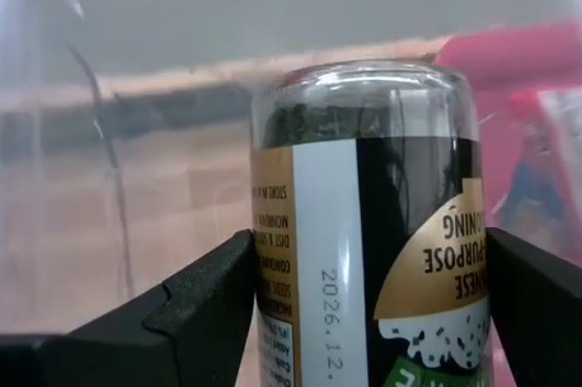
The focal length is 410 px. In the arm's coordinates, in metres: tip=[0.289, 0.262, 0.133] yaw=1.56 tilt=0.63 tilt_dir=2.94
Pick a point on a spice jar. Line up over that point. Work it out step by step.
Spice jar: at (361, 222)
Going straight down, the gripper lands at: (365, 247)
Error right in the picture ≈ -0.007 m
Error up in the picture ≈ 0.002 m
Picture right, in the arm's axes = (cos(yaw), sin(yaw)) = (cos(1.56), sin(1.56)) = (0.011, 1.000)
Picture up, in the arm's axes = (-sin(yaw), cos(yaw)) = (-1.000, 0.011)
Move = error right × picture right + error up × picture up = -0.007 × (0.011, 1.000) + 0.002 × (-1.000, 0.011) = (-0.002, -0.007) m
New position = tip + move = (0.289, 0.262) + (-0.002, -0.007) = (0.287, 0.255) m
Length of the move = √((-0.002)² + (-0.007)²) = 0.007 m
Lined up to begin with (within 0.02 m)? 0.007 < 0.02, so yes
